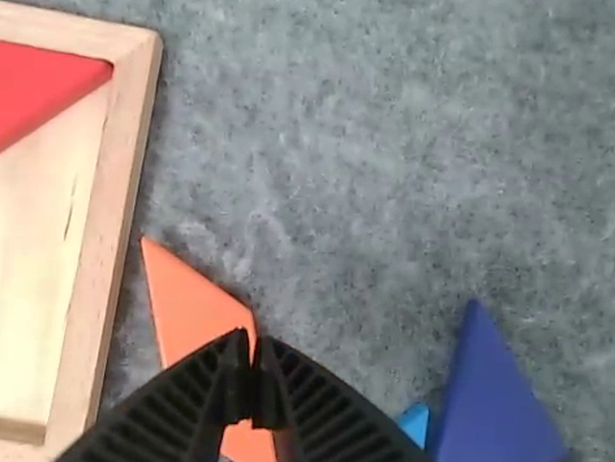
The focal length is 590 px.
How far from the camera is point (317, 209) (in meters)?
0.166

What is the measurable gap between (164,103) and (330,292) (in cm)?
7.0

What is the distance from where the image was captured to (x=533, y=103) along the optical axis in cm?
17.2

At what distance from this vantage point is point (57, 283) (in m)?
0.159

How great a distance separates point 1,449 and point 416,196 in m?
0.129

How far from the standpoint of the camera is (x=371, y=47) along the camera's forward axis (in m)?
0.170

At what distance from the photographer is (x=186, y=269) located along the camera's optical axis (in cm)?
15.2

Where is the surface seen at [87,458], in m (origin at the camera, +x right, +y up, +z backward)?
(-0.033, -0.034, -0.086)

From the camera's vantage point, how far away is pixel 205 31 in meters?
0.168

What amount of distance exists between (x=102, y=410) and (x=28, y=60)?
0.095 meters

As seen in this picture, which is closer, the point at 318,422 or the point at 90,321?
the point at 318,422

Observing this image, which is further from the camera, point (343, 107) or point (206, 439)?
point (343, 107)

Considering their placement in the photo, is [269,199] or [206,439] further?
[269,199]

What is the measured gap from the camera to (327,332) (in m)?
0.164

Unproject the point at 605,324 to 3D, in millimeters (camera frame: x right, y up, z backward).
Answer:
(84, -26, -167)

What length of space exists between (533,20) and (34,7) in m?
0.137

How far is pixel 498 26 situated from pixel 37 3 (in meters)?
0.130

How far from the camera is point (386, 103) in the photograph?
0.554ft

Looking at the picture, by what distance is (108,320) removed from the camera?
15.5 centimetres

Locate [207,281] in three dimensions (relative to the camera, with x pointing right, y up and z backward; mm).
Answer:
(-26, -13, -153)

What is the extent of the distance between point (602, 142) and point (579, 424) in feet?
0.263
